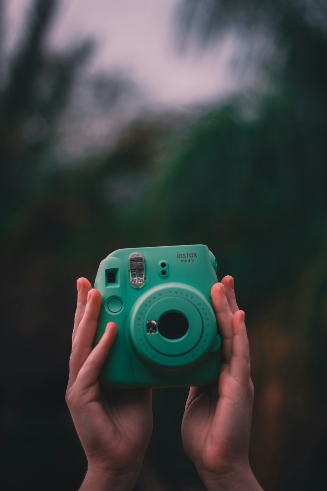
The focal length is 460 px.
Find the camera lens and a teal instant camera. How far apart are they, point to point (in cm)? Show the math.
Camera lens: pixel (173, 325), depth ≈ 37.7 cm
Teal instant camera: pixel (160, 317), depth ≈ 37.3 cm
Gap in the image plane ≈ 1.4 cm
Depth gap = 37.7 − 37.3 = 0.4 cm
Straight-line distance = √(gap in the image plane² + depth gap²) = √(1.4² + 0.4²) = 1.5 cm
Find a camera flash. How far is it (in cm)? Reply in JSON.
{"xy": [137, 269], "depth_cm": 39.2}
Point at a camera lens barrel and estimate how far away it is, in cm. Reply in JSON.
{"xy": [172, 326], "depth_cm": 37.7}
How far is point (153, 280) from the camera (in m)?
0.392
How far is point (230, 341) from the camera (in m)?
0.381
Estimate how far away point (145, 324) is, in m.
0.372
